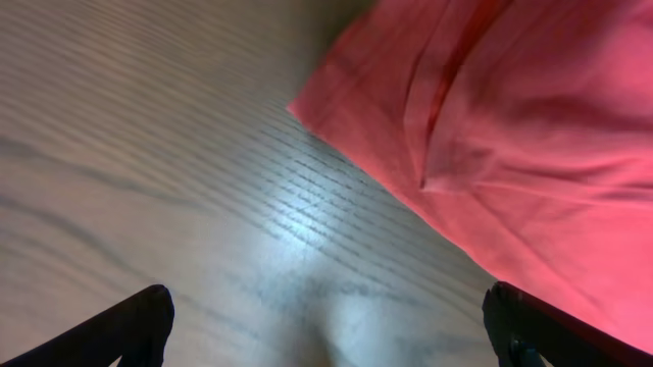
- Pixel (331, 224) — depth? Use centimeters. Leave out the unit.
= 19.7
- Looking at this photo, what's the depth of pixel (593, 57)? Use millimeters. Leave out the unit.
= 157
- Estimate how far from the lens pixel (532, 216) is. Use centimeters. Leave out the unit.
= 18.0
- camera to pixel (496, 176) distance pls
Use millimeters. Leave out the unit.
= 178
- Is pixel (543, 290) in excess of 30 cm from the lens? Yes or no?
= No.
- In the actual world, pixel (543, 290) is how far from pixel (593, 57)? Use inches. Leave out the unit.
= 5.0
